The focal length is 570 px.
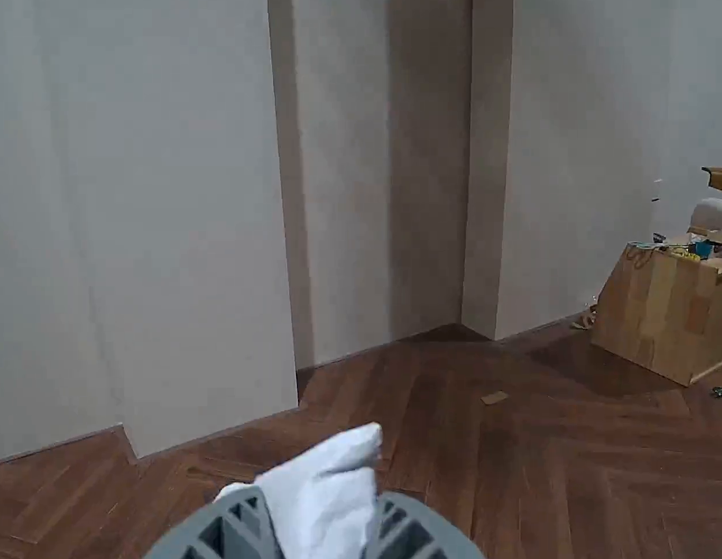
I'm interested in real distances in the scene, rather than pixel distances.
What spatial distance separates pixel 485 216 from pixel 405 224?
28.0 cm

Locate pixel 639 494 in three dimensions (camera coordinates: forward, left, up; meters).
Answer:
(1.257, -0.659, -0.496)

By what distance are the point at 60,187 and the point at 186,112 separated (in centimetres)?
37.8

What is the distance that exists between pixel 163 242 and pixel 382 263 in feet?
2.674

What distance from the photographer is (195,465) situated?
1.394 m

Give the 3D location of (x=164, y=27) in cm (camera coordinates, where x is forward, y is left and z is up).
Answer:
(119.9, 42.2, 55.3)

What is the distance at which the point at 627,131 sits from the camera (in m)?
2.147

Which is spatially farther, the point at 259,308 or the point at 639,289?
the point at 639,289

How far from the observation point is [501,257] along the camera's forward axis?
1951 mm

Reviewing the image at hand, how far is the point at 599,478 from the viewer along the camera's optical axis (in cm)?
131.8

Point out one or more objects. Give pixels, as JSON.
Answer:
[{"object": "crumpled white paper wad", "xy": [331, 529]}]

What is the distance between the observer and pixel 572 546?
3.661 ft

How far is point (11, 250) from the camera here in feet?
4.274

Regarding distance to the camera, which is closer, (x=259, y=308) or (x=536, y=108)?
(x=259, y=308)

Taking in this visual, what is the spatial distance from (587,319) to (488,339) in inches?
17.75

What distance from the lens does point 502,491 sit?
1.283 meters

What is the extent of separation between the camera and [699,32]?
261.6 centimetres

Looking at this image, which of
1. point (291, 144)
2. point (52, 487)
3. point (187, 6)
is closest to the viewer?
point (187, 6)
